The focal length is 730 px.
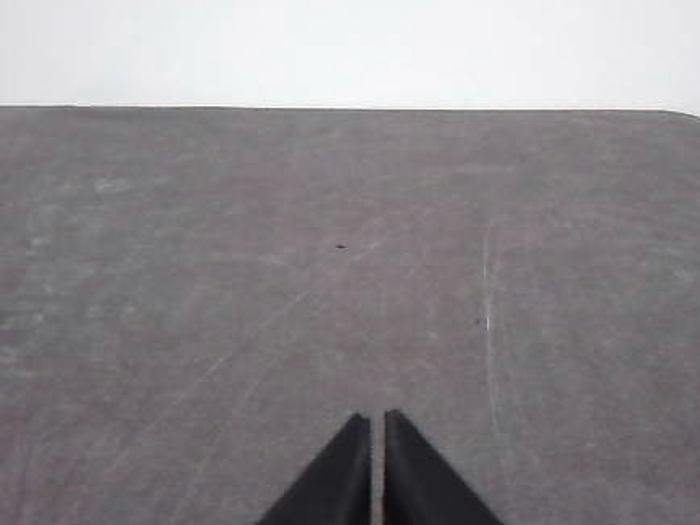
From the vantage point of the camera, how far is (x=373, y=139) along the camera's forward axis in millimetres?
648

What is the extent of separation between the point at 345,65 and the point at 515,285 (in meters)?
0.34

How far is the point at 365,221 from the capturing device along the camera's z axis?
1.637 feet

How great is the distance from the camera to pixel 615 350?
14.57 inches

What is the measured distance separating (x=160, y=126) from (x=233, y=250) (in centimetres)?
25.3

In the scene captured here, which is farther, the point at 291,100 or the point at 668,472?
the point at 291,100

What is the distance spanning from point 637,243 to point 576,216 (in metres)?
0.05

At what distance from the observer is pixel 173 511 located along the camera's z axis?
0.908 ft

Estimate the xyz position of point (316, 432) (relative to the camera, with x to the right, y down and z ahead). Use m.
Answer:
(-0.014, 0.074, 0.315)

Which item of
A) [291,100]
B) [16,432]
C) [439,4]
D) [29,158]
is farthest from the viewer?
[291,100]

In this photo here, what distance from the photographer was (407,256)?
455 millimetres

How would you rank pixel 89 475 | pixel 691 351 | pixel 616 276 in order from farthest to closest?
pixel 616 276 > pixel 691 351 > pixel 89 475

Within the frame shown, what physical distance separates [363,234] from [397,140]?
19.0 centimetres

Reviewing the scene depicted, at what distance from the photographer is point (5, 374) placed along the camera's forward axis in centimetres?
34.8

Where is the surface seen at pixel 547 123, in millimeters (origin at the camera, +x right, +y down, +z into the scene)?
(190, -134, 697)

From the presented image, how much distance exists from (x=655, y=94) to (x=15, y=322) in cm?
60.3

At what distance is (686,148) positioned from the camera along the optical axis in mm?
640

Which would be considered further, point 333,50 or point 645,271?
point 333,50

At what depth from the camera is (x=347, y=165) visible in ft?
1.94

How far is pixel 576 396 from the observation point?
33.8 cm

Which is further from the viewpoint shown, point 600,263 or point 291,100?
point 291,100

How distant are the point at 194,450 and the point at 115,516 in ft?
0.13

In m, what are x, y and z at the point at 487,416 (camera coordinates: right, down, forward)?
(0.062, 0.069, 0.325)
